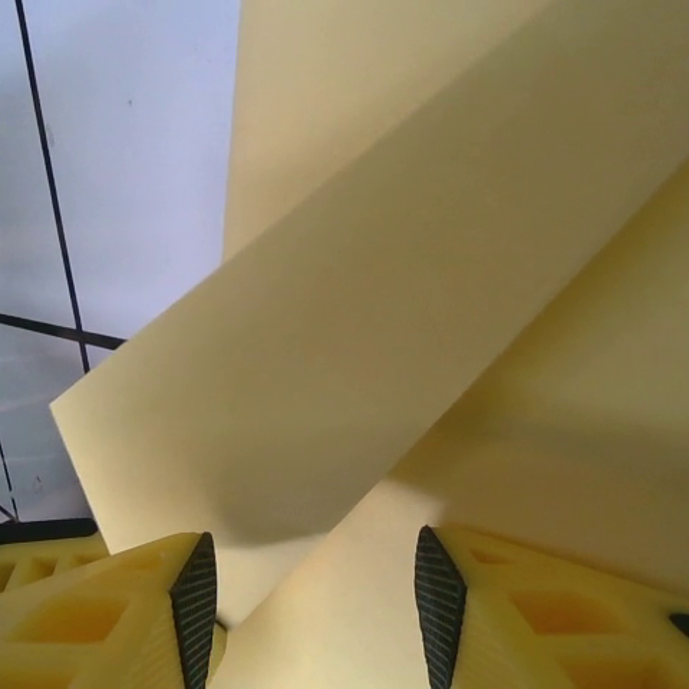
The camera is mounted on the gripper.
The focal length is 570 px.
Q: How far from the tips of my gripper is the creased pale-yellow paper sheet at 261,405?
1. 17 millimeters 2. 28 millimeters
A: 2
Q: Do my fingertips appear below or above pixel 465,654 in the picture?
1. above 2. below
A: 1
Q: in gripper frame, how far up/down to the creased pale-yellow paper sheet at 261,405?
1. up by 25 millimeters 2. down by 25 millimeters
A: 1
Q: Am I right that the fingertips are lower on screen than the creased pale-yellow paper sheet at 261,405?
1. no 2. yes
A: 2
